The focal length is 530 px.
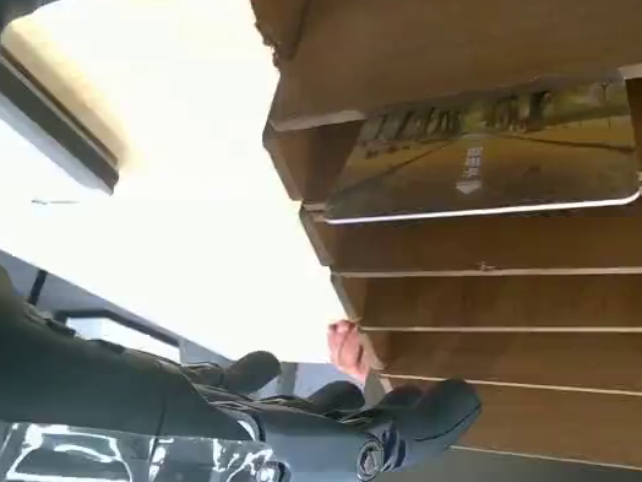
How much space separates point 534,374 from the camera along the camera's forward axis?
169 mm

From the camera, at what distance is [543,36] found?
0.371 ft

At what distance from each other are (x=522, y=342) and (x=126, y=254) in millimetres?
376

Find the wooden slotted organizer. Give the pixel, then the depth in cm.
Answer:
[551,307], 15.4 cm

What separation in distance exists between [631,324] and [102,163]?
0.28 meters

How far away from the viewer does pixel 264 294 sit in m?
0.51

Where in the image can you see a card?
(502, 146)

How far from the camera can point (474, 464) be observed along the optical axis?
27.6 centimetres

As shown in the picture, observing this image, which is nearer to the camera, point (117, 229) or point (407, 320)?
point (407, 320)

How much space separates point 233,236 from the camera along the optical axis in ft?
1.32

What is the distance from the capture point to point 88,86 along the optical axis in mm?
268

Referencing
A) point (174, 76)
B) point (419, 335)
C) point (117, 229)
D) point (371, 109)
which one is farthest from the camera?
point (117, 229)

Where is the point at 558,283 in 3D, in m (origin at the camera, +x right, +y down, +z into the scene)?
(0.072, 0.013, 0.158)

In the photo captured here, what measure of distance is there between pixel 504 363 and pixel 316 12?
0.12 metres

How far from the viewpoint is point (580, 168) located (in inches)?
3.44

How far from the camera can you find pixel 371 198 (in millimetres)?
102

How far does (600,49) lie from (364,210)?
5.8 centimetres

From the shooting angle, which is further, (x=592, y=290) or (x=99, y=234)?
(x=99, y=234)

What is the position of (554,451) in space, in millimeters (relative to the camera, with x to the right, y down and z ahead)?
(81, 73, 178)
